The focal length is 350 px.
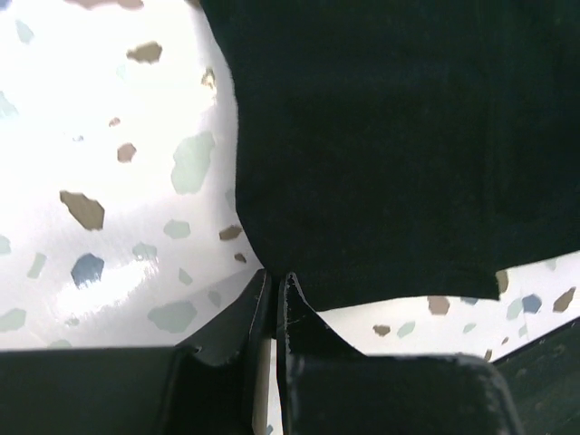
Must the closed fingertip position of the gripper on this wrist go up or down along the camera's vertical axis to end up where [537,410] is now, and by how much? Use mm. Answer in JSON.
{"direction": "down", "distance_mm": 96}

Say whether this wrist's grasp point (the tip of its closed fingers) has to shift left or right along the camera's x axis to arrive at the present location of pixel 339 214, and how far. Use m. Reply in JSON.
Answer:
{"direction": "right", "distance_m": 0.029}

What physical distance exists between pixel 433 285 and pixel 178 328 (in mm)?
130

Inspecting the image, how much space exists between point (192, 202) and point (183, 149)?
0.074 feet

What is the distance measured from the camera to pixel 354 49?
0.154 meters

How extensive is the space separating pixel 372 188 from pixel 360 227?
0.064ft

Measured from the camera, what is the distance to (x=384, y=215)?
17.1cm

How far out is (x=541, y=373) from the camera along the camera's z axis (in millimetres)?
218

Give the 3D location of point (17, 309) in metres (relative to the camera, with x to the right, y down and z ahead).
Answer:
(-0.111, 0.035, 0.139)

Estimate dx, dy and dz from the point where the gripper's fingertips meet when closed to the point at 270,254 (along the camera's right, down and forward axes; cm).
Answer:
(-0.3, -0.9, 1.3)

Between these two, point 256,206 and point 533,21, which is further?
point 533,21

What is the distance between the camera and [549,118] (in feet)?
0.613

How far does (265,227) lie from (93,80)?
8.9 centimetres

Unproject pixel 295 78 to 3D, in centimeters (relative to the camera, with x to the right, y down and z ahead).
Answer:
(0.0, -6.0, 15.0)

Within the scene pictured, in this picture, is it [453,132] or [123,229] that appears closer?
[123,229]

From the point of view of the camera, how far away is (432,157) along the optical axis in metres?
0.173

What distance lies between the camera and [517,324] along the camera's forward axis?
8.28 inches

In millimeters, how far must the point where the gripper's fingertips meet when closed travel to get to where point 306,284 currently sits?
24

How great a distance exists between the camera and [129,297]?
0.149 m

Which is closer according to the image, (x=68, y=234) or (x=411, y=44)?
(x=68, y=234)

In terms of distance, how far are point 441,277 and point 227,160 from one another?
125 millimetres

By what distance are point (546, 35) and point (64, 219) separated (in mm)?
242

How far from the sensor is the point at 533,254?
0.201 m

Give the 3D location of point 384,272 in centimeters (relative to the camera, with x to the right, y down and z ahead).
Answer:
(4.5, 2.6, 17.8)

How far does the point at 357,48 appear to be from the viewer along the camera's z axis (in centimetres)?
15.5
